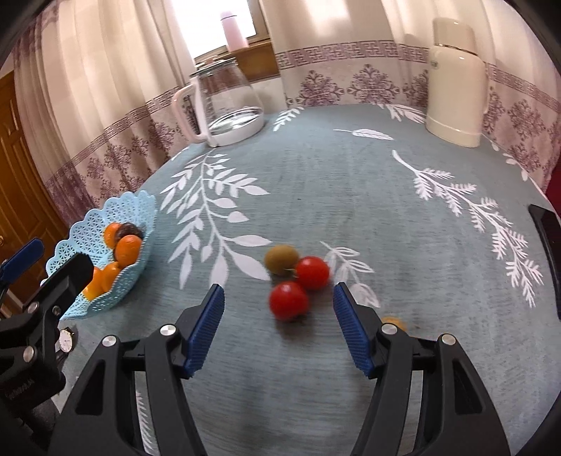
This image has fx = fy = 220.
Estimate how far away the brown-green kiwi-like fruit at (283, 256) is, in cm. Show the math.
Actual size: about 2.7 cm
Endpoints: (269, 271), (293, 247)
Size in pixels = sqrt((293 - 269)^2 + (271 - 247)^2) = 34 px
Depth = focal length * actual size / size in pixels = 220 * 2.7 / 34 = 17.5 cm
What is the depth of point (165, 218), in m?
0.288
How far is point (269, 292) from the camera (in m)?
0.171
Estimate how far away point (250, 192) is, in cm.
27.7
